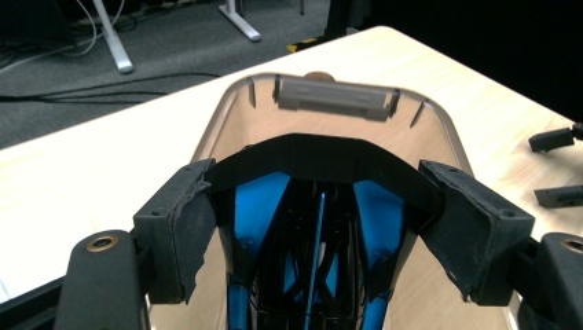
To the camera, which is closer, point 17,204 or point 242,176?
point 242,176

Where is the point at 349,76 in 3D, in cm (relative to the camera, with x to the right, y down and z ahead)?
(9.6, -14.1, 47.5)

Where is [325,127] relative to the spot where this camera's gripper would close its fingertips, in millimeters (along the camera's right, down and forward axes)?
(20, -39, 146)

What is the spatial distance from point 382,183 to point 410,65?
0.50 metres

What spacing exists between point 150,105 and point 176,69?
1265 millimetres

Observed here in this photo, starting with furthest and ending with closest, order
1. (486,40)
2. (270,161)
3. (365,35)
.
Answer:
1. (486,40)
2. (365,35)
3. (270,161)

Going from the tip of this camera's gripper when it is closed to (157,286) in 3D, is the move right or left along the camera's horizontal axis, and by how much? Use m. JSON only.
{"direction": "left", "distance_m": 0.042}

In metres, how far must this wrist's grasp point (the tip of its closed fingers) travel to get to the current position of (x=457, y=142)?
0.14

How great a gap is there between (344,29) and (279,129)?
1.50 m

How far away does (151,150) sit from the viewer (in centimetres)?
34.7

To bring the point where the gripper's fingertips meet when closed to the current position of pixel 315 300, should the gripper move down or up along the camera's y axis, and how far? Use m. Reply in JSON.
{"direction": "down", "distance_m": 0.036}

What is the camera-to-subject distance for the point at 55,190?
0.993 feet

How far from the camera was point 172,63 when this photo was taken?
5.145ft

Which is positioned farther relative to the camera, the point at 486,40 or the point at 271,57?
the point at 271,57

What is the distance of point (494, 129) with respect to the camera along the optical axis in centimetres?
41.1

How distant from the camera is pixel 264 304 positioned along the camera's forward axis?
94mm

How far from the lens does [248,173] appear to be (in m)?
0.08

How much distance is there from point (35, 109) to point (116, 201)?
1.38m

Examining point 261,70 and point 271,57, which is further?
point 271,57

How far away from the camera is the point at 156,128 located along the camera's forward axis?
372 mm

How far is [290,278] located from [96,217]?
268mm

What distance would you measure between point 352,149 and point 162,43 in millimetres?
1915

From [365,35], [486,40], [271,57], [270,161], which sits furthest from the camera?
[271,57]

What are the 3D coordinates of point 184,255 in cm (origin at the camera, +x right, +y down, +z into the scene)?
(-2.5, 2.2, 7.1)

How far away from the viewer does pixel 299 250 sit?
0.304ft

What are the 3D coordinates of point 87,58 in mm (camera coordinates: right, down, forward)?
(-1070, -560, 1558)

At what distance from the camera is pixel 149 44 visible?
1.68 m
